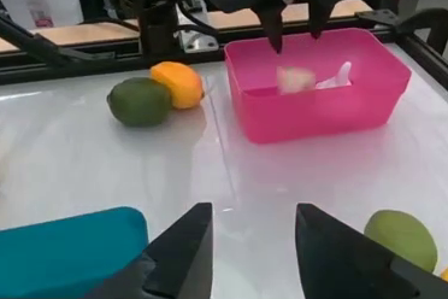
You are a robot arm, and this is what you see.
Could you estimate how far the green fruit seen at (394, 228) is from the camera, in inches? About 11.7in.
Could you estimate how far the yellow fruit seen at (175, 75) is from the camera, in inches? About 18.1in.
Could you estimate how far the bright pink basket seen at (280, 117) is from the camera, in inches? About 16.1in.
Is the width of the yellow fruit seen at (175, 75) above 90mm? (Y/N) N.
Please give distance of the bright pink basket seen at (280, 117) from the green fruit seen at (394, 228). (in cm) About 16.3cm.
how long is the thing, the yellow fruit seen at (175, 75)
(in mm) About 67mm.
